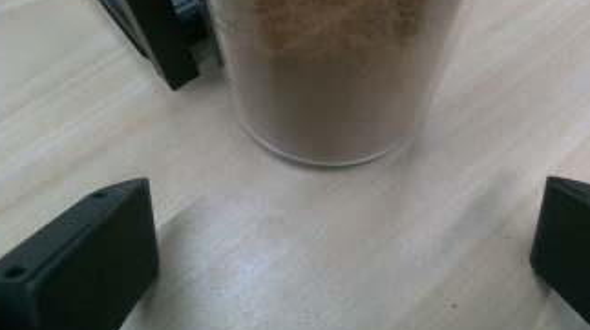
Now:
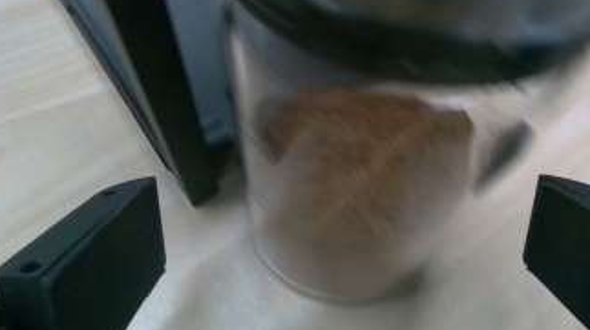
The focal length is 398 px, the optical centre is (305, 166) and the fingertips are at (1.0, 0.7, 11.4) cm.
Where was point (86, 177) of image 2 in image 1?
[60, 70]
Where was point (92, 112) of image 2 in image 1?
[61, 8]
